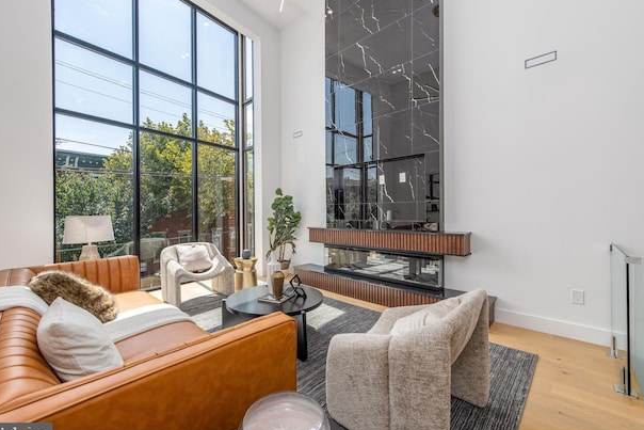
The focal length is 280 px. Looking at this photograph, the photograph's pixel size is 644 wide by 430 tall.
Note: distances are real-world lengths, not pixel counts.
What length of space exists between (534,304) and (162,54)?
5.73 meters

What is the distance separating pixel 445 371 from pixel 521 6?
11.5 feet

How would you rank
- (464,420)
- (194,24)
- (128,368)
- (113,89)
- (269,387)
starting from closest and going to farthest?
1. (128,368)
2. (269,387)
3. (464,420)
4. (113,89)
5. (194,24)

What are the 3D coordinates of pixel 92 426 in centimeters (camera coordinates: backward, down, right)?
(-66, 50, -54)

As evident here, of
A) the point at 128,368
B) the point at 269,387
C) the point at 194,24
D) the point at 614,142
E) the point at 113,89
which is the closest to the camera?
the point at 128,368

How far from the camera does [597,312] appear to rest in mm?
2487

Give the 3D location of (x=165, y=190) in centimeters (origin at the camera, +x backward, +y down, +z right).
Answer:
(-426, -37, -236)

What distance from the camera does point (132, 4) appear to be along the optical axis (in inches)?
156

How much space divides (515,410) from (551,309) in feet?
4.75

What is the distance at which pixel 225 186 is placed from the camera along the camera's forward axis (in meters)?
5.12

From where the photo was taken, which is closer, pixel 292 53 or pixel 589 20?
pixel 589 20

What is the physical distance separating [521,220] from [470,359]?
1.76 metres

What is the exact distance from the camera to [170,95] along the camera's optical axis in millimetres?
4342

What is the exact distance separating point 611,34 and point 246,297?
3.87m

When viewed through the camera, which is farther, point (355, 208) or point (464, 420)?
point (355, 208)

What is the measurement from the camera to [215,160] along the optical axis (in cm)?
495

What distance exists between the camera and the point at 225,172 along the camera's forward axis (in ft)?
16.8

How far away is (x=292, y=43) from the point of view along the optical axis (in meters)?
5.19

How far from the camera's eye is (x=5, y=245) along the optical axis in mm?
2834

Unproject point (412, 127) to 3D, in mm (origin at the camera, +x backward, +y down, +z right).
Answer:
(-3487, -1066, 1098)

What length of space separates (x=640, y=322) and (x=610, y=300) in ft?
2.30

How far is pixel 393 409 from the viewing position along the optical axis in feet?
4.27

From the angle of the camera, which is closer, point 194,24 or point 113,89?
point 113,89
